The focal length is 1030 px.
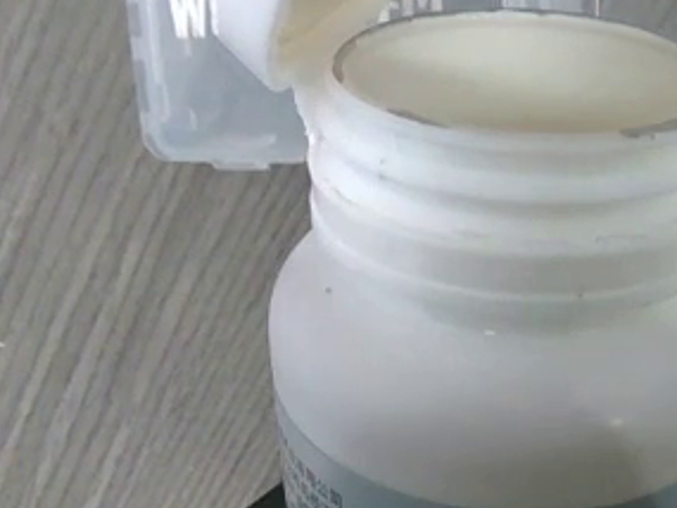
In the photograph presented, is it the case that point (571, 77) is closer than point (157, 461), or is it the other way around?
point (571, 77)

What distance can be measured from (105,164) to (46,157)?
1.2 centimetres

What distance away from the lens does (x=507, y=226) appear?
0.080 m

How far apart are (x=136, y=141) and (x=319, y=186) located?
0.325 ft

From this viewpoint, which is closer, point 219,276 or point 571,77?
point 571,77

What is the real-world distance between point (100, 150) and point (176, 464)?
58 mm

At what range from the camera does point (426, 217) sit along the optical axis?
3.25 inches

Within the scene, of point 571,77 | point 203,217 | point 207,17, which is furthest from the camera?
point 203,217

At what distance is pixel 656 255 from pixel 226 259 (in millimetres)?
110

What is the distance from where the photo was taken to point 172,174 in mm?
184

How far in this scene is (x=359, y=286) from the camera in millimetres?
90

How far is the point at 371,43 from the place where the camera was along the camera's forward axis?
9.9cm

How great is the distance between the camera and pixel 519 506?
0.085 metres

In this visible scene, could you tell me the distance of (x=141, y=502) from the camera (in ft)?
0.661

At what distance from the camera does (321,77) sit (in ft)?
0.314

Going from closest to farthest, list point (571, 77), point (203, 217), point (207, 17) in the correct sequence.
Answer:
point (571, 77), point (207, 17), point (203, 217)

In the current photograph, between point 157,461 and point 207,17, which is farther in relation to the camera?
point 157,461

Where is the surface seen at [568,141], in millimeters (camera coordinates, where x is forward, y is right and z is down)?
(78, 18, -9)

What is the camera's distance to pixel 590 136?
0.257 feet

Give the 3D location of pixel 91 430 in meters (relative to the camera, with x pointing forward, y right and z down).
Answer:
(0.203, -0.046, 0.034)

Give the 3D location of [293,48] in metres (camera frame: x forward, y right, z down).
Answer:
(0.096, -0.004, -0.018)

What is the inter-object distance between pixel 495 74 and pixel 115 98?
0.105 metres

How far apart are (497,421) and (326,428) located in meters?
0.017
